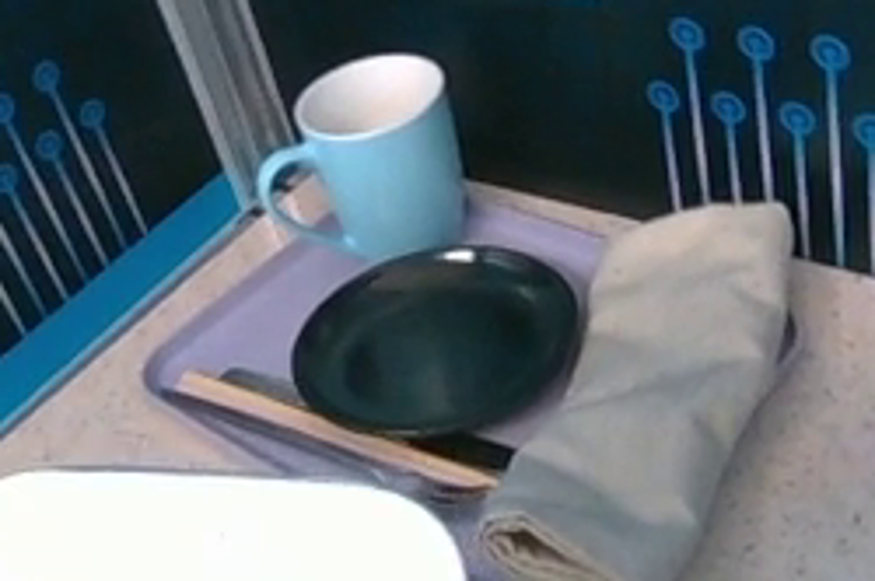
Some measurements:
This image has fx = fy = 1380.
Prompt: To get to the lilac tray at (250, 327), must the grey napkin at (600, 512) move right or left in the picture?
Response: Left.

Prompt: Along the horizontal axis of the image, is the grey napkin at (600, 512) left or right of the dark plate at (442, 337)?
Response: Right.

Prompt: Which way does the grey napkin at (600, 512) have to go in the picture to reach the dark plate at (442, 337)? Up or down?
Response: Up.

